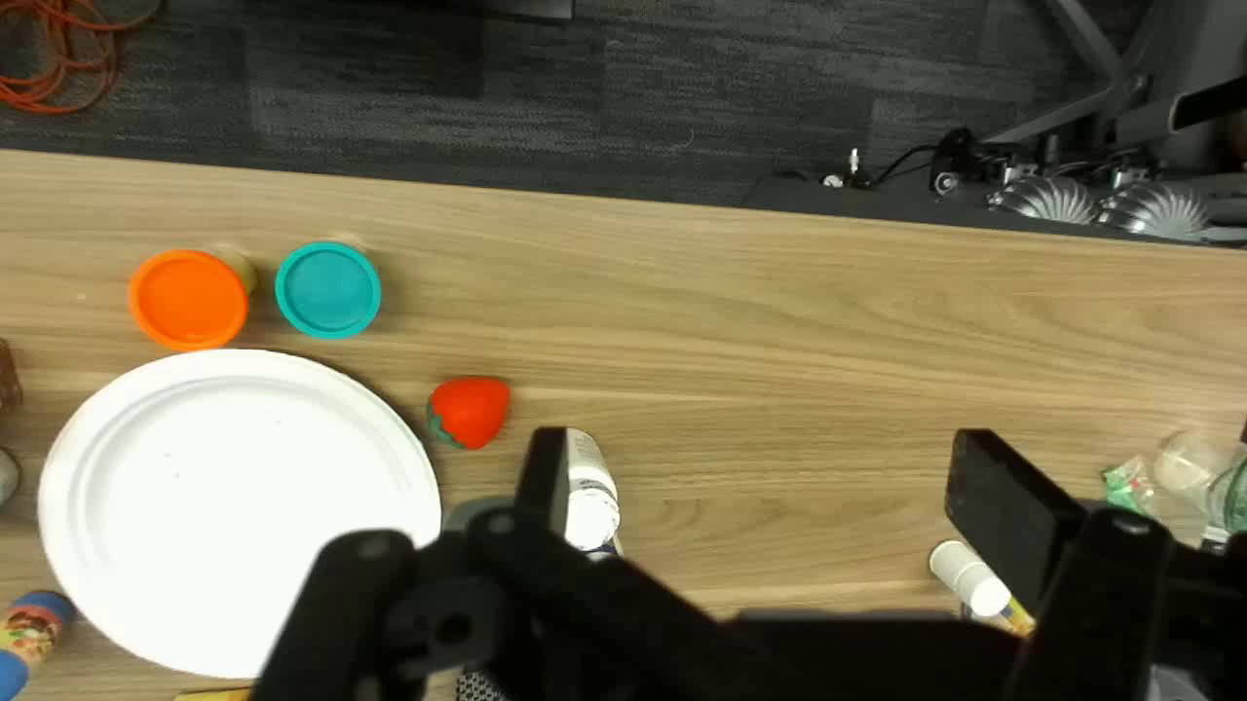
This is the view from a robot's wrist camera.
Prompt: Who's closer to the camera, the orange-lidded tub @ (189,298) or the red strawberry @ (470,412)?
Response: orange-lidded tub

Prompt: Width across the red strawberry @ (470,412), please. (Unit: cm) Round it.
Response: 5

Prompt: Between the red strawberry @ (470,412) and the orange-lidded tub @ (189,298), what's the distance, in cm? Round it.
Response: 15

